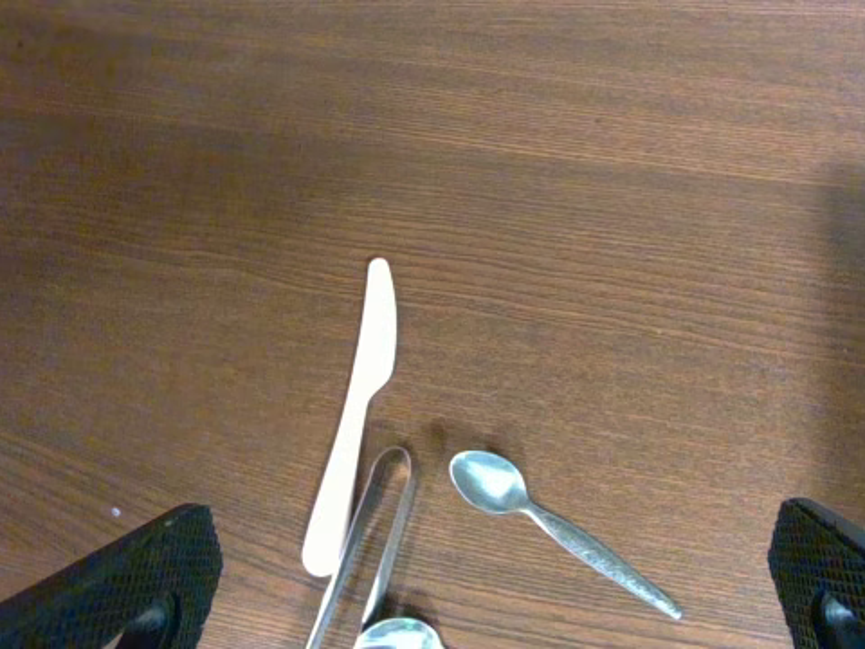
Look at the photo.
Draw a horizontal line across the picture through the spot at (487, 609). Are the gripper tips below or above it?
above
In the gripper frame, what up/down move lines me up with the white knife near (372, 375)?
down by 10.1 cm
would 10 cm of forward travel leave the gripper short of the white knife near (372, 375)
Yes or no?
yes
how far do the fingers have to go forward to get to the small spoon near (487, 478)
17.0 cm
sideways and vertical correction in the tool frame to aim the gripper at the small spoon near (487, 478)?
left by 0.6 cm / down by 13.5 cm
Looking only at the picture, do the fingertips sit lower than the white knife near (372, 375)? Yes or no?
yes
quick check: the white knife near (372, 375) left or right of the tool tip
left
